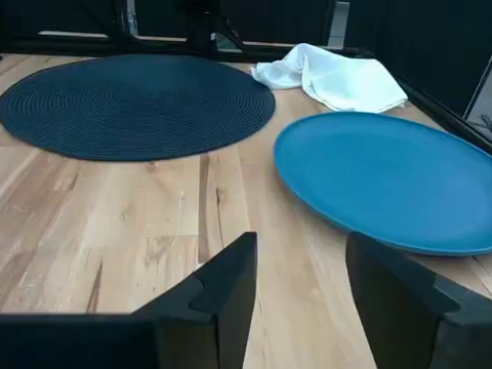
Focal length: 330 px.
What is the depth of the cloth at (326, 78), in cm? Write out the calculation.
Actual size ≈ 27.5 cm
Endpoints: (259, 62), (406, 97)
Size in pixels = √((406 - 259)² + (97 - 62)²) = 151 px
Distance from the camera = focal length · actual size / size in pixels = 330 · 27.5 / 151 = 60.1 cm
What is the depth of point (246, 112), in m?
0.474
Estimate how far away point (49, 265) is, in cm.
23.4
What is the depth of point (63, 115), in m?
0.415
